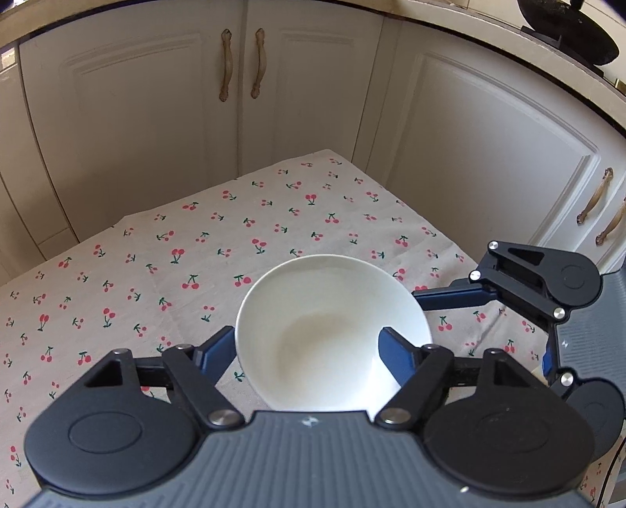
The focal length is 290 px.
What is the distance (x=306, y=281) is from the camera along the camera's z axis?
174mm

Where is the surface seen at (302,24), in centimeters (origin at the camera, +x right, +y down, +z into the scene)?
(-1.5, -46.3, 42.7)

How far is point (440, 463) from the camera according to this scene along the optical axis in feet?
0.133

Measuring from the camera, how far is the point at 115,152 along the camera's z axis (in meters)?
0.389

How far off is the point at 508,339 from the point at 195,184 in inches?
23.15

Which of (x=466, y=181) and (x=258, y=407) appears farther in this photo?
(x=466, y=181)

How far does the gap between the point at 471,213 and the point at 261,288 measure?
2.074 feet

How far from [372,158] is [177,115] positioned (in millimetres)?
550

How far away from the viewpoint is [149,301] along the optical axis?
0.676ft

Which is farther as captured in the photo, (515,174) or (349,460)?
(515,174)

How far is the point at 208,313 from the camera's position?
20.8cm

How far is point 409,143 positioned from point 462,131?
15.7 centimetres

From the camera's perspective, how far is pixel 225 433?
50 mm

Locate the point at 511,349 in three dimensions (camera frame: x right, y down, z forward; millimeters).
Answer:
(184, 80, 212)

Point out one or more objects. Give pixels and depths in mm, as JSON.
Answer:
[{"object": "bowl", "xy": [333, 332], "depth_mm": 176}]

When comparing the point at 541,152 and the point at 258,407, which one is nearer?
the point at 258,407

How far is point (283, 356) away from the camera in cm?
15.5

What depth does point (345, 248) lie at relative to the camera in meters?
0.269
